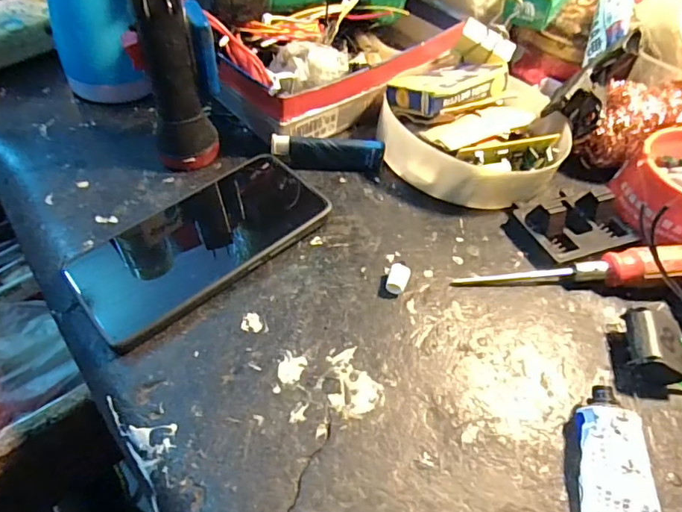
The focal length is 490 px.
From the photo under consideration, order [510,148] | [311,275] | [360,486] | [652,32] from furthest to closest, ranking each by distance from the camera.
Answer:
[652,32] > [510,148] > [311,275] > [360,486]

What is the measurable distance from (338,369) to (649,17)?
345 mm

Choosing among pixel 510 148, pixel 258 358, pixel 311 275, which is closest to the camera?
pixel 258 358

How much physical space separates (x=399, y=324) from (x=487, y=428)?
0.228ft

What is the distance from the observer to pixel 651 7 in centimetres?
37.5

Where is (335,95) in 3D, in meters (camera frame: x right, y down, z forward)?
(-0.004, -0.118, 0.361)

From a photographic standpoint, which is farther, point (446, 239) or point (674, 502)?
point (446, 239)

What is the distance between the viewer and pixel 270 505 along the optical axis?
8.57 inches

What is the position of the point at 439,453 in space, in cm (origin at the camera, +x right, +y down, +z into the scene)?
(4.7, 9.5, 24.0)

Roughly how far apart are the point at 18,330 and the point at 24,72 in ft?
0.779

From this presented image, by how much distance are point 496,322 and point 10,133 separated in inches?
15.19

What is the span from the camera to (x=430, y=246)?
0.325 m

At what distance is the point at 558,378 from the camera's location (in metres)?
0.270

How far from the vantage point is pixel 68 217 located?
322mm

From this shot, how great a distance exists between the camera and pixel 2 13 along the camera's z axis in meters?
0.428

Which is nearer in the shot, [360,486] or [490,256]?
[360,486]

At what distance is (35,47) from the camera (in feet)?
1.412

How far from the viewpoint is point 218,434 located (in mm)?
237

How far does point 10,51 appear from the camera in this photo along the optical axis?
0.418m

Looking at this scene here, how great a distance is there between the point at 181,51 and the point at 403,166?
0.543 ft

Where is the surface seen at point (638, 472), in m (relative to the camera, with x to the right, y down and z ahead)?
(0.132, 0.097, 0.230)

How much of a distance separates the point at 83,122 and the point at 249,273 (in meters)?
0.213

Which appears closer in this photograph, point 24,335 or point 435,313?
point 435,313
